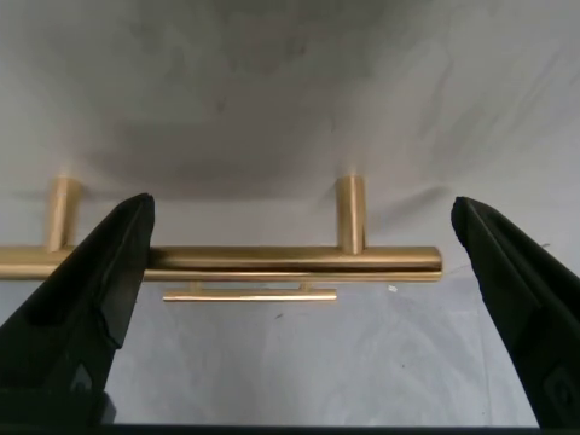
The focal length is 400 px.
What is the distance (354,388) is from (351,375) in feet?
0.059

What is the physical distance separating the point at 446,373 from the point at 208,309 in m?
0.350

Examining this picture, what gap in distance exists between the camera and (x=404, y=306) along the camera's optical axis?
58.6 cm

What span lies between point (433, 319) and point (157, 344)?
39.8 cm

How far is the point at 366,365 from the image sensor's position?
560 millimetres

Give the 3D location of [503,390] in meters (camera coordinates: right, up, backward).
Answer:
(0.298, -0.243, -0.557)

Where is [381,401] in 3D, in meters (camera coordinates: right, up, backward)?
(0.126, -0.255, -0.548)

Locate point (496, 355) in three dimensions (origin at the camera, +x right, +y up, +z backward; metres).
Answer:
(0.296, -0.200, -0.574)

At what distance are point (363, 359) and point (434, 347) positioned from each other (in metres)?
0.105

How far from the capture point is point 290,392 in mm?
546

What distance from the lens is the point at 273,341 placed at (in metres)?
0.563

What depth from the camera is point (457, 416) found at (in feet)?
1.787

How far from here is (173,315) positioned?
561mm

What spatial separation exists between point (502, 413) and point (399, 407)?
0.140 metres

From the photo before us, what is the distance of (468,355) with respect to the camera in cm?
57.0

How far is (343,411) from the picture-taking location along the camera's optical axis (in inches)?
21.36

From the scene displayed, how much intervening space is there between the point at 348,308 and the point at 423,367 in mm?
132

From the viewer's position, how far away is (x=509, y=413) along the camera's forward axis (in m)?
0.546
